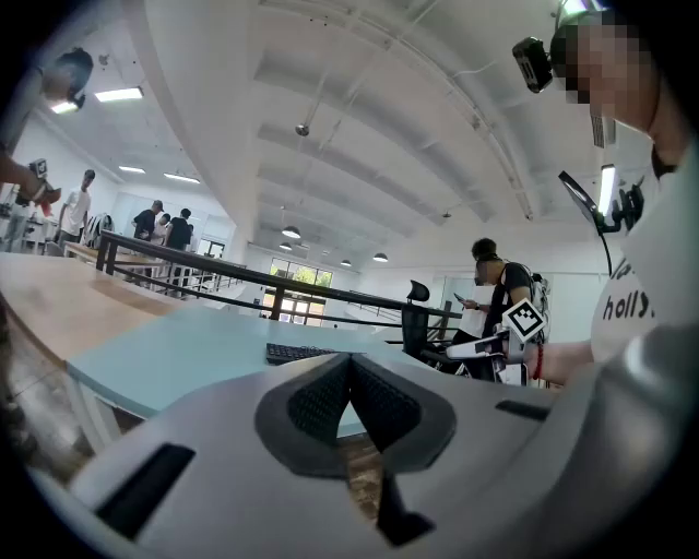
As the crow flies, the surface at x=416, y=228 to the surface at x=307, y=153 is 4.26 m.
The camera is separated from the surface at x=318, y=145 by 2.79 m.
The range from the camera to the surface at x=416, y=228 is 5.53 m.
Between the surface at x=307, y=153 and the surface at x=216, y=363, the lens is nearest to the surface at x=216, y=363.
